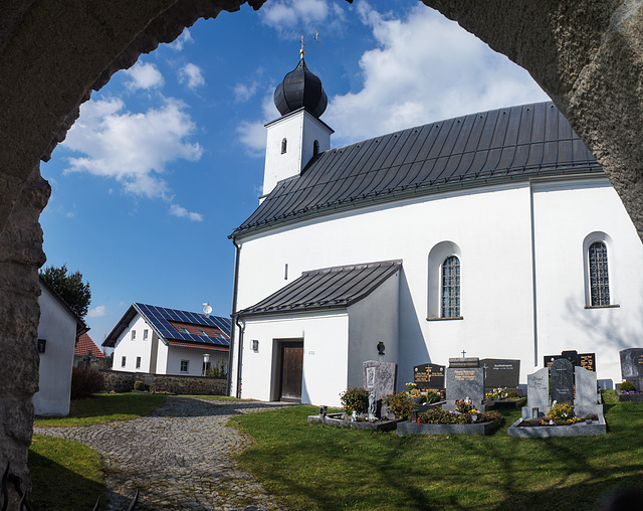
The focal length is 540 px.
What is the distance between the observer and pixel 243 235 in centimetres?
2594

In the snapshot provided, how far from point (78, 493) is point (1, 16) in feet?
17.8

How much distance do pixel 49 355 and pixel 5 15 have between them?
460 inches

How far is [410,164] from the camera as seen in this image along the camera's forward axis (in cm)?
2214

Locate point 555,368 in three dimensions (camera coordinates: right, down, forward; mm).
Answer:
(5178, 2506, 11984)

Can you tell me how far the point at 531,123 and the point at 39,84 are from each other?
67.3ft

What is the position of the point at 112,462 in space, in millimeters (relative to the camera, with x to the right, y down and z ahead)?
(-3130, 3085, 8078)

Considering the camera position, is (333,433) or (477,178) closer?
(333,433)

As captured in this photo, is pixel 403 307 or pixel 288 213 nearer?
pixel 403 307

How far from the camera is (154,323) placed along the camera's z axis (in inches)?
1361

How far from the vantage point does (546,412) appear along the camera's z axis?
11180 millimetres

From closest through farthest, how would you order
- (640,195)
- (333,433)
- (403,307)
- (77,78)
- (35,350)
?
(640,195) → (77,78) → (35,350) → (333,433) → (403,307)

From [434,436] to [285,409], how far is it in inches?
223

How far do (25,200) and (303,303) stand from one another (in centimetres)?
1490

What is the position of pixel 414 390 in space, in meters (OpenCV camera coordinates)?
(2.46, 3.58, 14.32)

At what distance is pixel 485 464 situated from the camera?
8.08 meters

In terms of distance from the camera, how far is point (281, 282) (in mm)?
23641

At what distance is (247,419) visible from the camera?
42.7 ft

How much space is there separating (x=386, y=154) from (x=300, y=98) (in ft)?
25.9

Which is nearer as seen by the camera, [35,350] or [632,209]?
[632,209]

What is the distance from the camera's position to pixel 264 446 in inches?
389

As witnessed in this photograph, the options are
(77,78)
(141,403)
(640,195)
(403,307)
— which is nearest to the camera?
(640,195)

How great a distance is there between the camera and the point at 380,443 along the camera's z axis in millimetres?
10078
